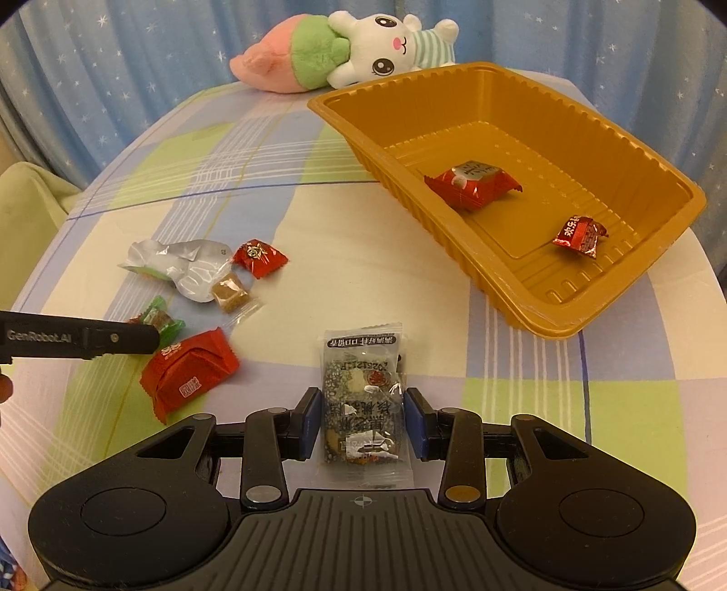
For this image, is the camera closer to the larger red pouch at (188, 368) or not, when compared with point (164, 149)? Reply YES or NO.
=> YES.
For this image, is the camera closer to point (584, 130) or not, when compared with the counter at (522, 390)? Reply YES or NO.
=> NO.
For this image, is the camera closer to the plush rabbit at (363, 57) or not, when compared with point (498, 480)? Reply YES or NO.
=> NO.
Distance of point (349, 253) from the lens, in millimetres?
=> 236 mm.
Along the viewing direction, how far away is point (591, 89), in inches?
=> 20.0 in.
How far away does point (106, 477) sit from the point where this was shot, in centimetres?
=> 5.0 cm.
